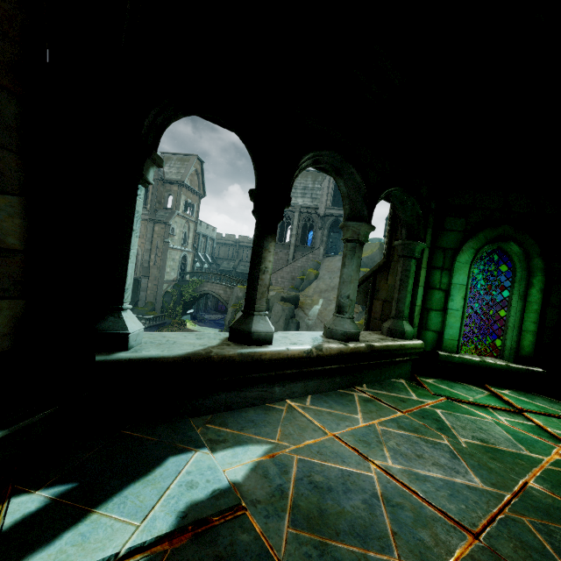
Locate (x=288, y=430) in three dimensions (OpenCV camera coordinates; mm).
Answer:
(74, 1330, 2482)

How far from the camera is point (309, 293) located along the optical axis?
30.0 metres

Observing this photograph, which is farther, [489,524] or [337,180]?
[337,180]

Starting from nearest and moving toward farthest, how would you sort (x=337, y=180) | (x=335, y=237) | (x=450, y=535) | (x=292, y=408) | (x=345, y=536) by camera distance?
(x=345, y=536)
(x=450, y=535)
(x=292, y=408)
(x=337, y=180)
(x=335, y=237)

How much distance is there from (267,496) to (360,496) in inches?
24.0

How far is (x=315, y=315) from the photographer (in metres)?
25.5

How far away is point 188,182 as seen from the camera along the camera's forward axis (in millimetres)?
38562

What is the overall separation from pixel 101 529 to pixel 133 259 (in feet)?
5.42

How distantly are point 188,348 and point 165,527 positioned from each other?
1.20 meters

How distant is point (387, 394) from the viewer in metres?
3.59

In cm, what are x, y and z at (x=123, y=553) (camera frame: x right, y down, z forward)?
(-70, 121, 125)

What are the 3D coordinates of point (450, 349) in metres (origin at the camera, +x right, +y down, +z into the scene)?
(2.75, 1.11, 4.53)

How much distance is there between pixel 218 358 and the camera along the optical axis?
7.86 feet

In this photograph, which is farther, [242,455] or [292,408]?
[292,408]

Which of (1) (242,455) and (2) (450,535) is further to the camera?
(1) (242,455)

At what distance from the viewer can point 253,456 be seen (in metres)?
2.07

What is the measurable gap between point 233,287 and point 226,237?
83.6ft

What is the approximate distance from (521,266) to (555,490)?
3.37 m

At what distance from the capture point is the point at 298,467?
2006 mm

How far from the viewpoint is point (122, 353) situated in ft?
6.69

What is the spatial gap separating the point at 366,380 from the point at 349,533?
250 centimetres

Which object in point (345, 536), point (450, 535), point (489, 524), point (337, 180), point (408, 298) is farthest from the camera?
point (408, 298)

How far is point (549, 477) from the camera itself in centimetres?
233
